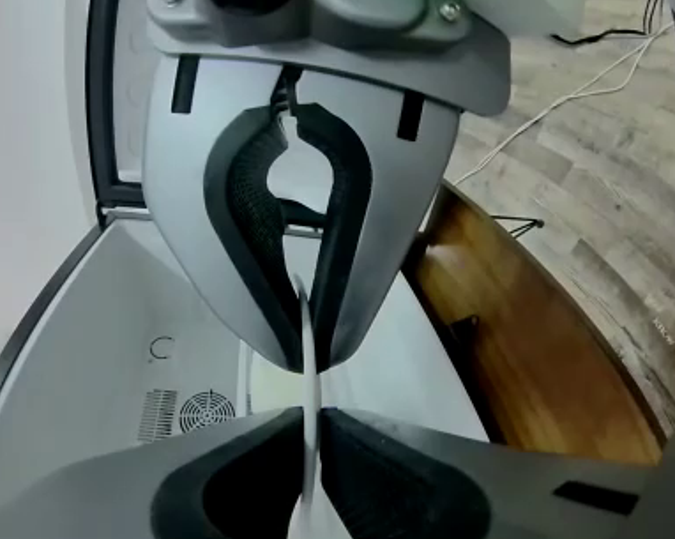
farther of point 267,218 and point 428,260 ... point 428,260
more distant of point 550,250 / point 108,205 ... point 550,250
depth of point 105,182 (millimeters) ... 280
